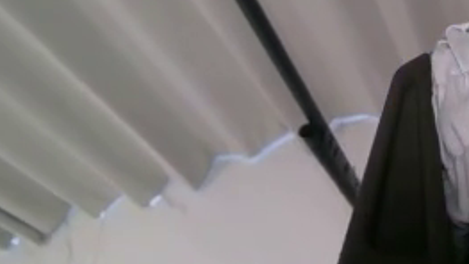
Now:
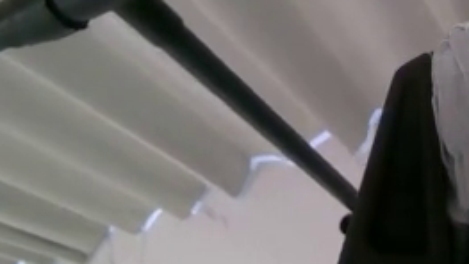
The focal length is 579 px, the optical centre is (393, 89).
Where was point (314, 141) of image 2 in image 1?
[278, 142]
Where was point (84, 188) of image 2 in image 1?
[56, 167]
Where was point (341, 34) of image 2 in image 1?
[310, 39]
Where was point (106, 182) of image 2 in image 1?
[79, 161]
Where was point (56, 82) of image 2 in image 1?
[53, 55]
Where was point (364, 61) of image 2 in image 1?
[328, 67]
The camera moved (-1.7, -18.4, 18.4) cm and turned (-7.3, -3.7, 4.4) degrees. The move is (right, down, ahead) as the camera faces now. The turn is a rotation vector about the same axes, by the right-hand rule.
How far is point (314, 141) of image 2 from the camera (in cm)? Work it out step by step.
In image 1: (278, 142)
Lens distortion: small
With the camera's turn undone = (278, 142) rotated by (7.3, 3.7, -4.4) degrees = (318, 75)
Shift in y = 75 - 141 = -66 px
Pixels from centre = 75 - 89 = -14 px
Depth = (focal length * move down - pixels from centre * move ahead) / shift = (579 * (-18.4) - (-14) * 18.4) / (-66) = (-10653.6 - (-257.6)) / (-66) = -10396 / (-66) = 157.5 cm
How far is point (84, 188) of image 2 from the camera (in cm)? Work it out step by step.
In image 1: (56, 167)
Lens distortion: small
With the camera's turn undone = (56, 167) rotated by (7.3, 3.7, -4.4) degrees = (112, 114)
Shift in y = 114 - 188 = -74 px
Pixels from centre = 114 - 89 = 25 px
Depth = (focal length * move down - pixels from centre * move ahead) / shift = (579 * (-18.4) - 25 * 18.4) / (-74) = (-10653.6 - 460) / (-74) = -11113.6 / (-74) = 150.2 cm
